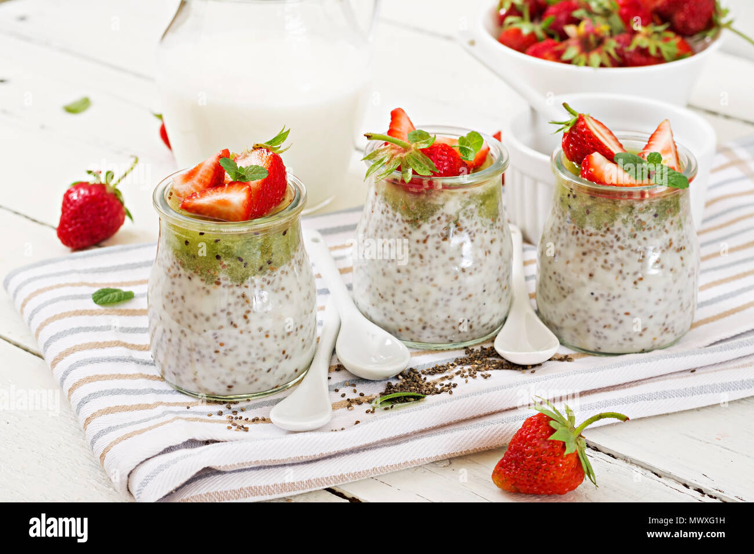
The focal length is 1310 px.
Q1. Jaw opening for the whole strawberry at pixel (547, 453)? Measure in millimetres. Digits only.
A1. 31

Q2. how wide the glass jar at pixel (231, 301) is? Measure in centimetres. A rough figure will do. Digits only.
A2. 7

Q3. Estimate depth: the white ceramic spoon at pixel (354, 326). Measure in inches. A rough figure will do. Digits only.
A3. 22

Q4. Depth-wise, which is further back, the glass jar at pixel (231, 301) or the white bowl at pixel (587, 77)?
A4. white bowl

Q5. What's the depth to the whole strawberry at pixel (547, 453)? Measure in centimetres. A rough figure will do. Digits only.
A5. 48

